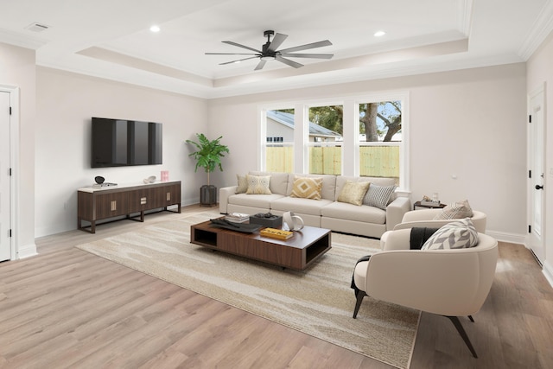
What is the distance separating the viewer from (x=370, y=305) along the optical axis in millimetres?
2740

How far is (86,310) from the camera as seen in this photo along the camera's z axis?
2666mm

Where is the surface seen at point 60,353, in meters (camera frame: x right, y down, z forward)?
(-1.42, 1.11, 2.12)

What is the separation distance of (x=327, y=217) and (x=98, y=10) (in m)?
3.96

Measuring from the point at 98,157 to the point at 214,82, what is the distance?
9.57 feet

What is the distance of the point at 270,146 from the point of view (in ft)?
23.5

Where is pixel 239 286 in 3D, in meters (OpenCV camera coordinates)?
(-0.36, 1.00, 3.15)

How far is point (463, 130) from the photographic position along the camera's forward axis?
4988 mm

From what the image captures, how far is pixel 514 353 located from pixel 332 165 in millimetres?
4575

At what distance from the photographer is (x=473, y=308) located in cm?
214

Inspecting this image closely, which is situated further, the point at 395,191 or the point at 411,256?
the point at 395,191

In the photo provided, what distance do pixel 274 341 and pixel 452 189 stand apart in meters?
4.16

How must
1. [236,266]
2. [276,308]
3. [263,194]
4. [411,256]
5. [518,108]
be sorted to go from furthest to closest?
1. [263,194]
2. [518,108]
3. [236,266]
4. [276,308]
5. [411,256]

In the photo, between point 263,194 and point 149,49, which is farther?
point 263,194

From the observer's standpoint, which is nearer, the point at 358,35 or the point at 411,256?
the point at 411,256

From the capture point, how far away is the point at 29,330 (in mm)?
2371

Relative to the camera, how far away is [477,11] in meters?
3.08

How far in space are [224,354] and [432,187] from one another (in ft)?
14.6

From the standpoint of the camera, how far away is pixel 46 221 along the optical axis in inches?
197

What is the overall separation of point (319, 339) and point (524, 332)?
153 cm

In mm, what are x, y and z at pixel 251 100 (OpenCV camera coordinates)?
(-572, -1882, 7195)

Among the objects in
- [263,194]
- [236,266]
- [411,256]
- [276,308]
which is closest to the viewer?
[411,256]

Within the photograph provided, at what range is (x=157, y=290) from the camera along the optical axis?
306cm
